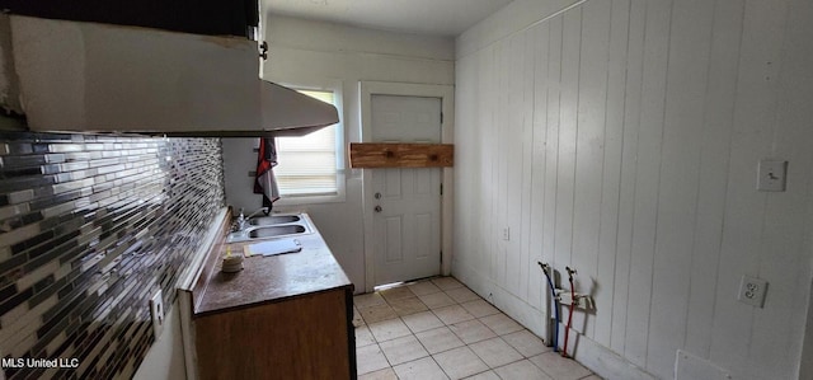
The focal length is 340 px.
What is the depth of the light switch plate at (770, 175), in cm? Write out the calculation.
Edges: (772, 158), (772, 192)
True size ≈ 13.6 cm
Apparent size = 192 − 158 = 34 px
Depth = focal length × true size ÷ apparent size = 340 × 13.6 ÷ 34 = 136.0 cm
